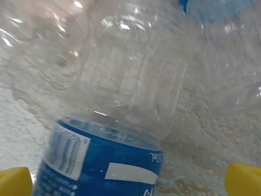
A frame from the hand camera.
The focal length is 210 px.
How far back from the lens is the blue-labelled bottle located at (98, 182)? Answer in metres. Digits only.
0.087
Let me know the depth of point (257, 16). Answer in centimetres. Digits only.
15.8
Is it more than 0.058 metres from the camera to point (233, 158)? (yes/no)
Yes
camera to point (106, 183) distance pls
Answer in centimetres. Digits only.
8.8
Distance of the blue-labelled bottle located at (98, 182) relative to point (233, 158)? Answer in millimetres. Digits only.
101
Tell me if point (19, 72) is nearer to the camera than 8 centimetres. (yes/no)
No
